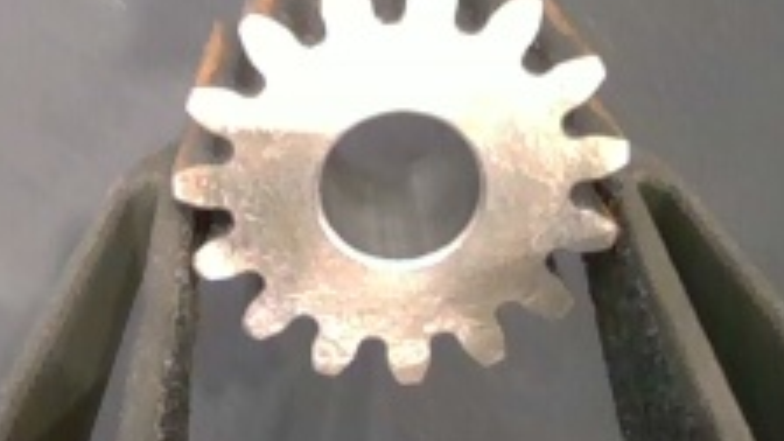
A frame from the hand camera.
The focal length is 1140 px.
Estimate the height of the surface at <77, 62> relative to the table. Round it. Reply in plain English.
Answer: It's 0.00m up.
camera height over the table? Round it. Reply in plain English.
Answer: The camera is at 0.20m.
